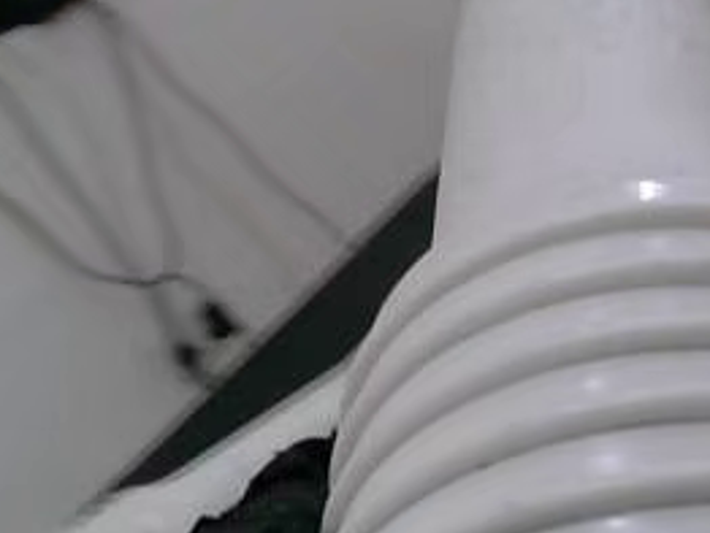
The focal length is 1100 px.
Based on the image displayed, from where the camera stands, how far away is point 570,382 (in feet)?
0.213

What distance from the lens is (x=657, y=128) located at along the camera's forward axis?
3.38 inches

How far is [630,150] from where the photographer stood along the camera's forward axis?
8.4cm

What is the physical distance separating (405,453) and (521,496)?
12 mm

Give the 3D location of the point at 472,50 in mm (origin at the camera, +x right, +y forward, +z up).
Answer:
(12, 107, 21)

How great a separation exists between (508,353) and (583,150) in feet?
0.081

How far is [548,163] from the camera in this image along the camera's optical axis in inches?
3.43

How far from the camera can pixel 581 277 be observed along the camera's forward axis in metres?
0.070

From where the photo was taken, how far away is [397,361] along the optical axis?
7.7cm

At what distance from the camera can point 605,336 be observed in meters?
0.066

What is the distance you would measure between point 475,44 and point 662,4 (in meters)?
0.019

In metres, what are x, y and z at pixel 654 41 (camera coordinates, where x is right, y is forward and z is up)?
(0.026, 0.094, 0.020)

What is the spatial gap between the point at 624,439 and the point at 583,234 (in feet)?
0.057

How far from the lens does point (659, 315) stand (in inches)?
2.60

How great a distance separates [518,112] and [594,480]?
0.044m

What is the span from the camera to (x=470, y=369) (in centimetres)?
7.0

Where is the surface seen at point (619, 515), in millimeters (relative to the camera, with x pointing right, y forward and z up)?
(14, 58, -14)
